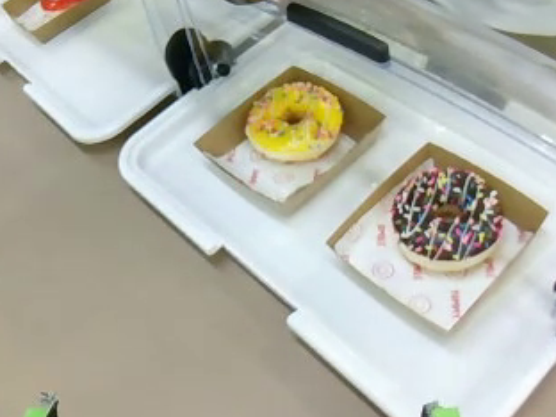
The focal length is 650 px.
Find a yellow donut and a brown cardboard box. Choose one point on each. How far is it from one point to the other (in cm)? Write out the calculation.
Yellow donut: pixel (296, 120), depth ~ 62.2 cm
Brown cardboard box: pixel (364, 120), depth ~ 60.0 cm
Offset in the image plane ~ 6.3 cm
Depth offset = 62.2 - 60.0 = 2.2 cm
Distance = sqrt(offset in the image plane**2 + depth offset**2) = sqrt(6.3**2 + 2.2**2) = 6.7 cm
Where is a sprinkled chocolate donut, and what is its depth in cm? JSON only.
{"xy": [446, 211], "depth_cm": 49.9}
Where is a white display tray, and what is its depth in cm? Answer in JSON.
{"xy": [482, 369], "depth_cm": 44.7}
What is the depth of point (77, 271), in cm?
62.3
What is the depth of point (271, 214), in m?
0.586
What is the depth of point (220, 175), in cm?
62.9
